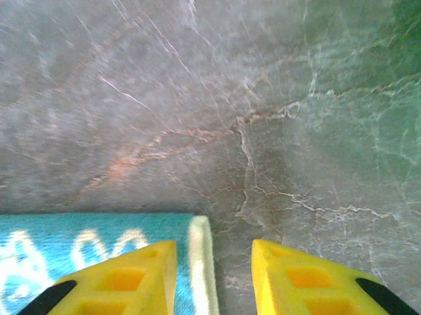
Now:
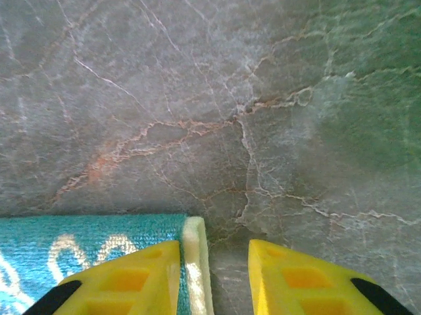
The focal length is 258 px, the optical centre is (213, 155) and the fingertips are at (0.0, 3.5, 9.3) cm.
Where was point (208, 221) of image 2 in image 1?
[212, 216]
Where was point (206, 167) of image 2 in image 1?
[210, 169]
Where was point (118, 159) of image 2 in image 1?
[135, 161]
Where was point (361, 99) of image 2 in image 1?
[340, 112]
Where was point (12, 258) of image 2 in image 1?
[42, 249]
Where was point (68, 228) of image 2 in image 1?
[90, 224]
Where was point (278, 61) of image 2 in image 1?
[271, 80]
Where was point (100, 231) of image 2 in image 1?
[118, 226]
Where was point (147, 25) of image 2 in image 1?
[162, 49]
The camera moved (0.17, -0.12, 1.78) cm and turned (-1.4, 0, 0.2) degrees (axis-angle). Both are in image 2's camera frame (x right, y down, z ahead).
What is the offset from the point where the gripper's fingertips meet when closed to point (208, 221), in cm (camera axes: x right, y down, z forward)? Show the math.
Match in image 1: (212, 216)
Lens distortion: small
Corrected for the turn = (212, 216) rotated by (1.4, 0, -0.2) degrees = (212, 209)
Disparity in y = 209 - 221 = -12 px
Pixels from centre = 209 - 155 = 54 px
Depth = (focal length * move down - pixels from centre * move ahead) / disparity = (258 * (-0.12) - 54 * 1.78) / (-12) = (-30.96 - 96.12) / (-12) = -127.08 / (-12) = 10.6 cm
Right of the camera = (x - centre x) * depth / focal length = (208 - 213) * 10.6 / 258 = -0.2 cm
Down from the camera = (y - centre y) * depth / focal length = (221 - 155) * 10.6 / 258 = 2.7 cm
From the fingertips = (right, down, depth) - fingertips = (-0.2, 2.7, 10.6) - (0.0, 3.5, 9.3) = (-0.2, -0.8, 1.3) cm
Between the fingers? maybe
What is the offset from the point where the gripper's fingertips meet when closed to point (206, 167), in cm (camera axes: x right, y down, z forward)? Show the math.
Match in image 1: (210, 169)
Lens distortion: small
Corrected for the turn = (210, 169) rotated by (1.4, 0, -0.2) degrees = (210, 163)
Disparity in x = 210 - 206 = 4 px, too small to triangulate
Estimated depth: about 10.0 cm
Right of the camera = (x - centre x) * depth / focal length = (206 - 213) * 10.0 / 258 = -0.3 cm
Down from the camera = (y - centre y) * depth / focal length = (167 - 155) * 10.0 / 258 = 0.5 cm
From the fingertips = (right, down, depth) - fingertips = (-0.3, 0.5, 10.0) - (0.0, 3.5, 9.3) = (-0.3, -3.0, 0.7) cm
Between the fingers? no
